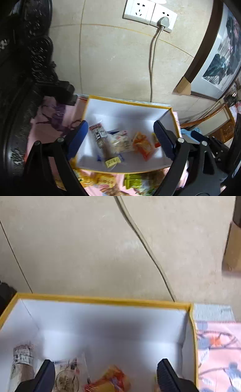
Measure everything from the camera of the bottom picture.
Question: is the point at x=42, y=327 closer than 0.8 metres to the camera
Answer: Yep

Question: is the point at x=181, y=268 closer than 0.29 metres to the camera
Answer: Nope

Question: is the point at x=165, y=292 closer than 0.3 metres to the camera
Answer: Nope

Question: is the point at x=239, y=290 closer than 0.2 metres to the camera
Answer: Nope

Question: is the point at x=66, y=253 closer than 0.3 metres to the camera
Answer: Nope

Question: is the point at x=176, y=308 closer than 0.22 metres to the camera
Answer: Nope

